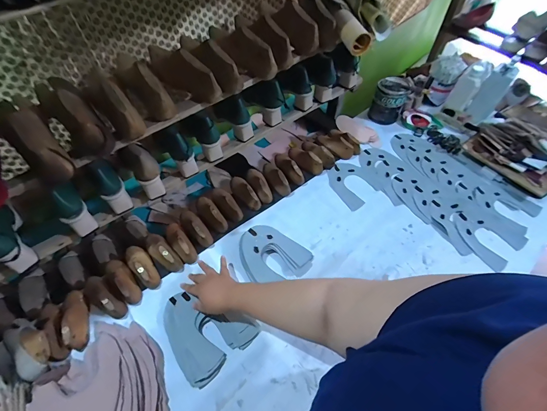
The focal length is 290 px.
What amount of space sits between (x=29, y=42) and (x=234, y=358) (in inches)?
33.88

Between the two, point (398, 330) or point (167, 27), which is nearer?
point (398, 330)

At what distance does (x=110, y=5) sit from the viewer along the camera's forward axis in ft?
2.328

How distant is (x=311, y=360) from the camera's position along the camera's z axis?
2.059ft

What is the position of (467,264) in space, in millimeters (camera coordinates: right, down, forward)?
(508, 155, 747)

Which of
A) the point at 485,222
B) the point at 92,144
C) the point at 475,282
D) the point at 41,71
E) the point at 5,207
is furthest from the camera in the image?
the point at 485,222

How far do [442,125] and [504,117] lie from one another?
18.2cm

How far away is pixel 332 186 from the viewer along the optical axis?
889mm

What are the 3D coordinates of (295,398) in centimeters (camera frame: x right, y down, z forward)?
(4.6, 39.6, 58.5)

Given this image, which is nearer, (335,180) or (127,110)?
(127,110)

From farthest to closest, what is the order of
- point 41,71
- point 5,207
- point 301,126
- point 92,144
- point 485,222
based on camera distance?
point 301,126 > point 485,222 > point 41,71 > point 5,207 > point 92,144

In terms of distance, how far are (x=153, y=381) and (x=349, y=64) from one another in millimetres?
993

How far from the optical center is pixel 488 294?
254mm

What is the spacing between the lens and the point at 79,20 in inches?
27.19

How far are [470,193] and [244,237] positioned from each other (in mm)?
689

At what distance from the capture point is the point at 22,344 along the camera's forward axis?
568mm

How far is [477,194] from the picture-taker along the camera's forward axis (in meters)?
0.858

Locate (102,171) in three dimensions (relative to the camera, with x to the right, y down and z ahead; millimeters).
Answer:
(-381, -76, 638)

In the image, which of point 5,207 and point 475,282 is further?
point 5,207

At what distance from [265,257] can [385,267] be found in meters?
0.313

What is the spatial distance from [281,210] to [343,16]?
515 millimetres

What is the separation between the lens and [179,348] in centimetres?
61.8

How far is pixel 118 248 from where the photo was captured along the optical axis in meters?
0.876
